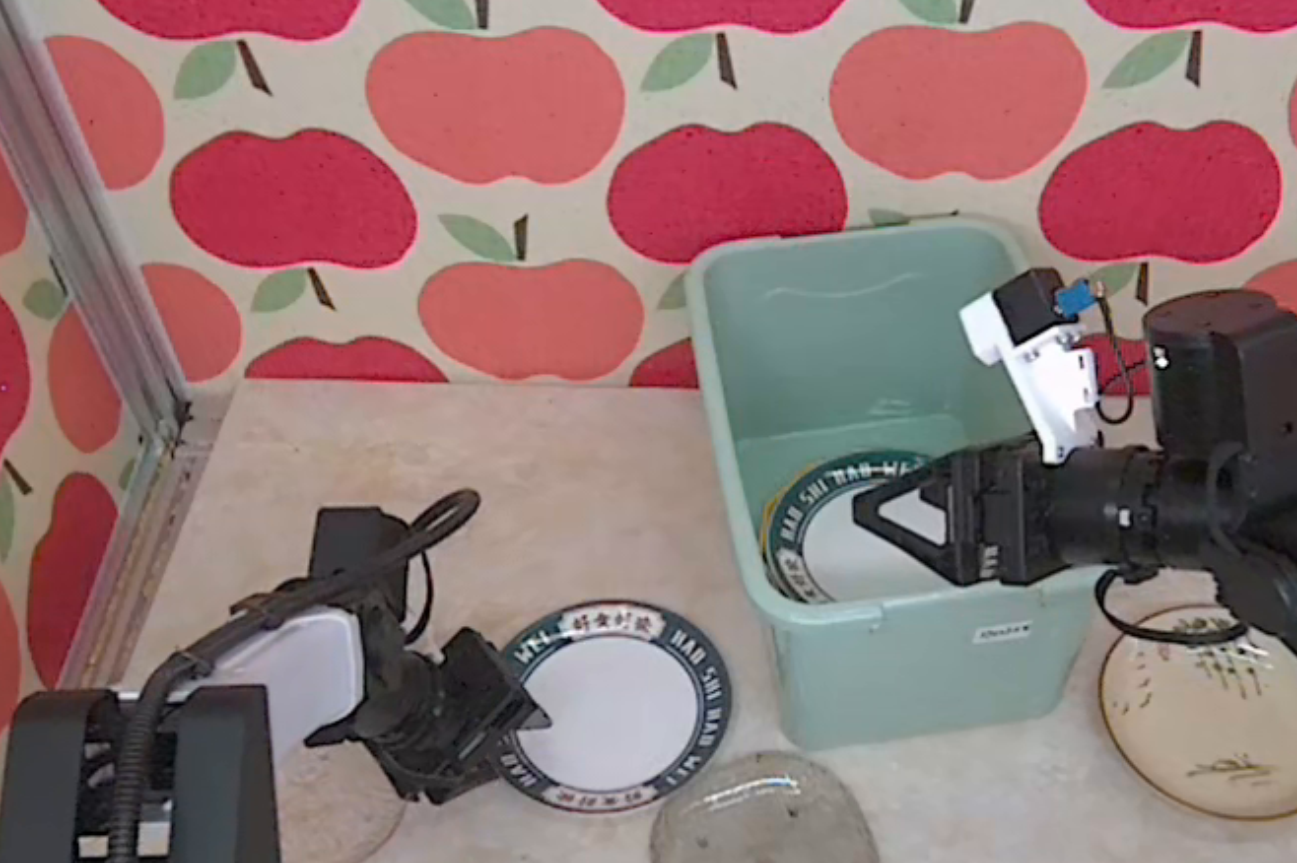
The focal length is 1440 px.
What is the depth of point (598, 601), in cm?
110.1
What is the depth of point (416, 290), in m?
1.194
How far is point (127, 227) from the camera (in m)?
1.135
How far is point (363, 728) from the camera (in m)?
0.838
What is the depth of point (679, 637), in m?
1.069
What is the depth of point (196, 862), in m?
0.533
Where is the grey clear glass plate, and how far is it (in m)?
(759, 854), 0.969 m
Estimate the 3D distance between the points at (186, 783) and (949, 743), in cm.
59.7
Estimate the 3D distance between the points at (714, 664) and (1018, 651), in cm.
22.7
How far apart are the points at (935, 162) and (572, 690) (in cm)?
48.5
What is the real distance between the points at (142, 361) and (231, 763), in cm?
78.1
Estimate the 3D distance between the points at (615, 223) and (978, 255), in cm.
28.7
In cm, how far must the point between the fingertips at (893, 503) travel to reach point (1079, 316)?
13.9
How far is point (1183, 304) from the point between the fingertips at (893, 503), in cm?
19.2
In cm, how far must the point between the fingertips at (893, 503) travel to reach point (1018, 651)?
22.4
